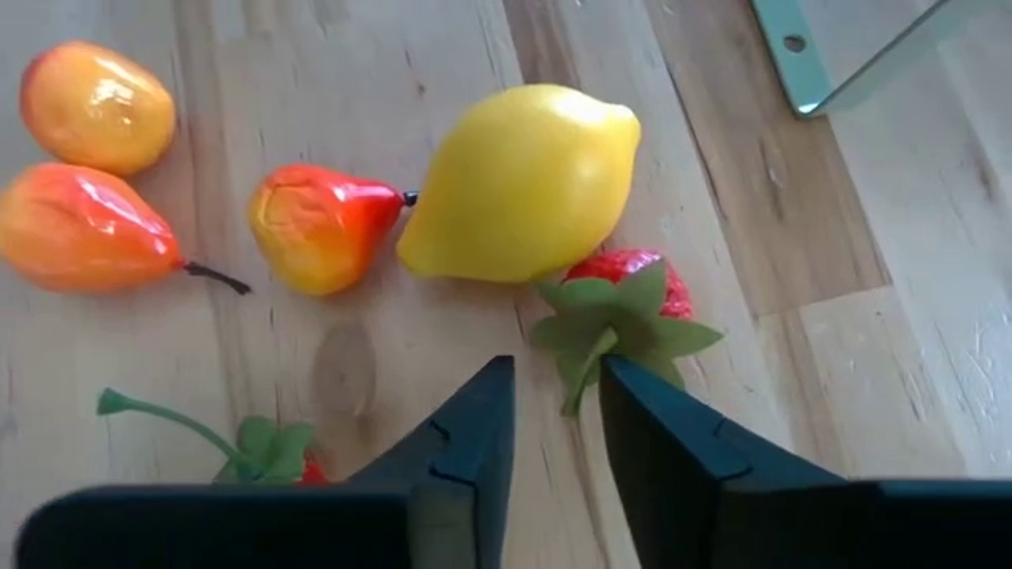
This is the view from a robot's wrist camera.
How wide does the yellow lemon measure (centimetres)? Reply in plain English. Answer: The yellow lemon: about 4.5 centimetres.
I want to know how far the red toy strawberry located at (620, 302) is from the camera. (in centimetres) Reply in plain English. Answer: The camera is 10.8 centimetres from the red toy strawberry located at (620, 302).
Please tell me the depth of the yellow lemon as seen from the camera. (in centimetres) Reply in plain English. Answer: The camera is 10.8 centimetres from the yellow lemon.
